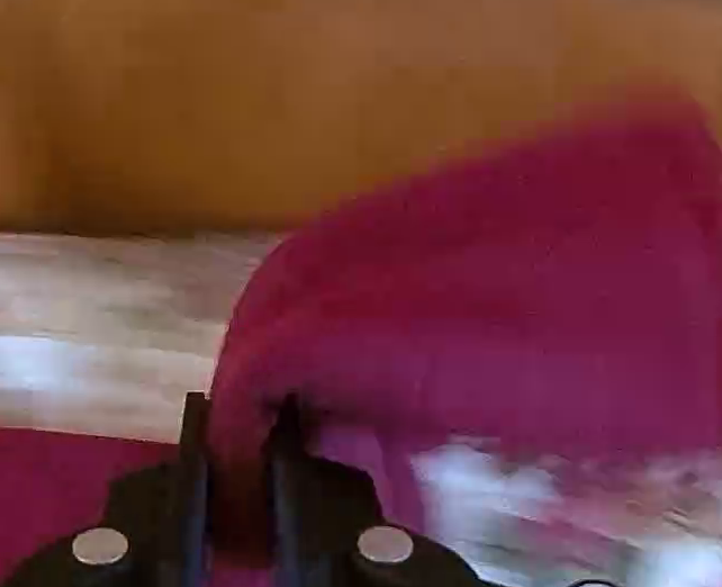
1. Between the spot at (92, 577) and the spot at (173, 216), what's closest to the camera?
It looks like the spot at (92, 577) is nearer.
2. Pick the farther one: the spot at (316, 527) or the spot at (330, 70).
The spot at (330, 70) is the farther one.
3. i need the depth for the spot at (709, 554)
23.5 centimetres or so.
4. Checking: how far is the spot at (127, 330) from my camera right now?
The spot at (127, 330) sits about 27.6 centimetres away.
